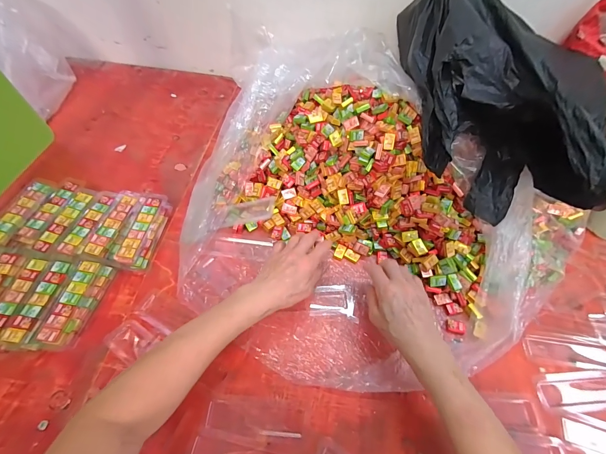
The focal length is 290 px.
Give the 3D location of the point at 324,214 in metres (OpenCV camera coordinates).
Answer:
(0.037, -0.023, 0.506)

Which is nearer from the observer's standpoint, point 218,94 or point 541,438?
point 541,438

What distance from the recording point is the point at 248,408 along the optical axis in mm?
386

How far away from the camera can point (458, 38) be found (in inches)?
16.50

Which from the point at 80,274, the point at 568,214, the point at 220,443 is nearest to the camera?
the point at 220,443

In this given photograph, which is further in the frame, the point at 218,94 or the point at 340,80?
the point at 218,94

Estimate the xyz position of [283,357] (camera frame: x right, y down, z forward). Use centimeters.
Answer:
(-2.8, 19.2, 42.1)

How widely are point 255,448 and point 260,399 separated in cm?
5.4

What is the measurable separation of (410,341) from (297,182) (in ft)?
1.02

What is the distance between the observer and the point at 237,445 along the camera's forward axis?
366mm

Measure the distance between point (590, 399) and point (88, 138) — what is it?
103.1 centimetres

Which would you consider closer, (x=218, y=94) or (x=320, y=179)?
(x=320, y=179)

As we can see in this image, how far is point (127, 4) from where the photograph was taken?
28.38 inches

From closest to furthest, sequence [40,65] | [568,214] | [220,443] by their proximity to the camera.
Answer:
[220,443], [568,214], [40,65]

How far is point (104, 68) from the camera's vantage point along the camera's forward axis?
82.0 centimetres

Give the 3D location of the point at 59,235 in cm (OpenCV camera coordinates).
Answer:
(-41.3, 1.5, 48.8)

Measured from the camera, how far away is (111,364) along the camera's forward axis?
409 mm

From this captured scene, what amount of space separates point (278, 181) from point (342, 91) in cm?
20.5

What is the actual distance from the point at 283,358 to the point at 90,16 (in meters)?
0.97

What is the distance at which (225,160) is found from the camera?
1.658ft

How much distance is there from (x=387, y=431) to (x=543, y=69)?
1.762ft

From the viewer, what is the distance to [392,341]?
36.3 cm

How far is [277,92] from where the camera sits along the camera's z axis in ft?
1.67
